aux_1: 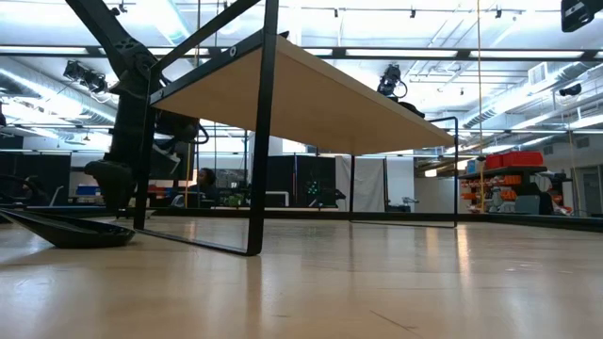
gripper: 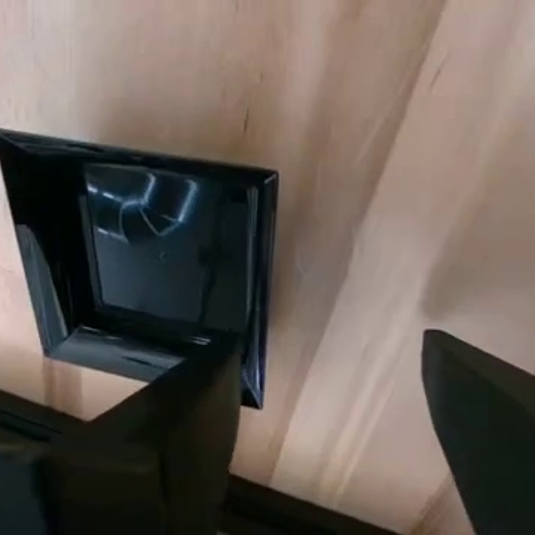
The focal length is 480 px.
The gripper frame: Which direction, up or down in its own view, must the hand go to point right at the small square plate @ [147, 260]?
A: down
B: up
B: up
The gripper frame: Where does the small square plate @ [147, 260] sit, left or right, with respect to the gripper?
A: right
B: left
B: left
